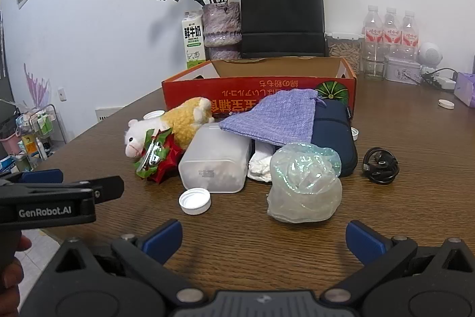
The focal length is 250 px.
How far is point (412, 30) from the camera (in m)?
0.620
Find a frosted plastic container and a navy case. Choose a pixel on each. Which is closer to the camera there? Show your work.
Frosted plastic container: pixel (214, 161), depth: about 23.5 cm
Navy case: pixel (331, 123), depth: about 29.3 cm
Comparison: 23.5 < 29.3
Closer to the camera: frosted plastic container
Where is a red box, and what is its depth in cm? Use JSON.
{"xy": [235, 85], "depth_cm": 38.7}
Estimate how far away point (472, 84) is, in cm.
43.9
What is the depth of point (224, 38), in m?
0.733
